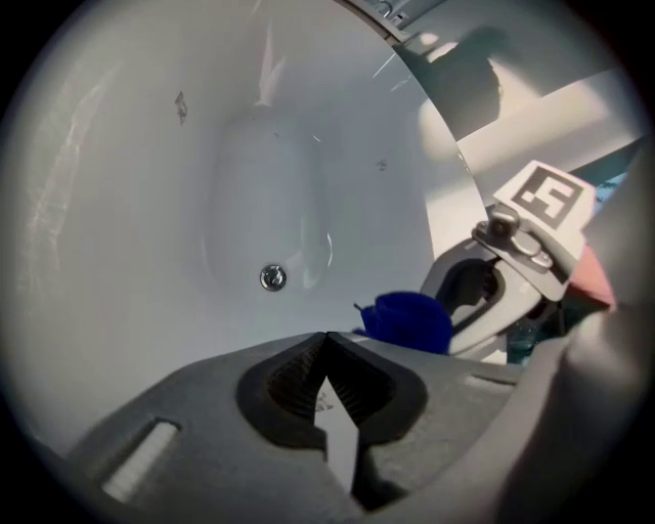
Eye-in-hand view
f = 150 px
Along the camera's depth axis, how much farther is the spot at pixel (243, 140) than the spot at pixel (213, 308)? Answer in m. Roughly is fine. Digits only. 0.10
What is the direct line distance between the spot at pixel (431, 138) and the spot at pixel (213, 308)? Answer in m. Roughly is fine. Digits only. 0.70
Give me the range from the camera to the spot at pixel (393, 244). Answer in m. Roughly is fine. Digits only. 0.36
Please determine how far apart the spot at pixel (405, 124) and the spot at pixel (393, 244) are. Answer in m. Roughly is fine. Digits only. 0.40
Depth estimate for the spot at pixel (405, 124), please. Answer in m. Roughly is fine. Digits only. 0.36
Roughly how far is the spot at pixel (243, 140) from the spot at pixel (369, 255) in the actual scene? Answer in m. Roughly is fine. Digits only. 0.55
